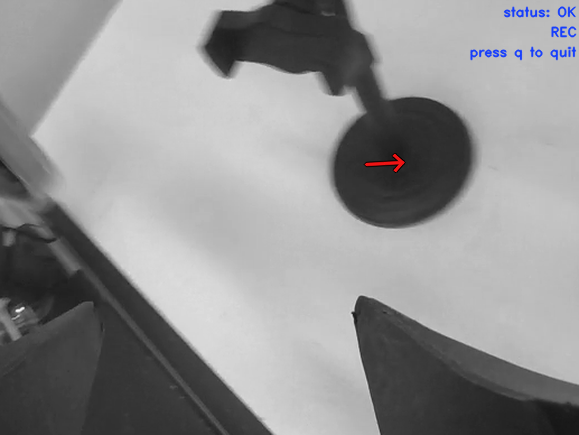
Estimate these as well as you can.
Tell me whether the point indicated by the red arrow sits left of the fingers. no
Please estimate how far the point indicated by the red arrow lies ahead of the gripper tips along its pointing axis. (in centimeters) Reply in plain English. For the fingertips to be even with the point indicated by the red arrow, the arm must advance 19.8 cm.
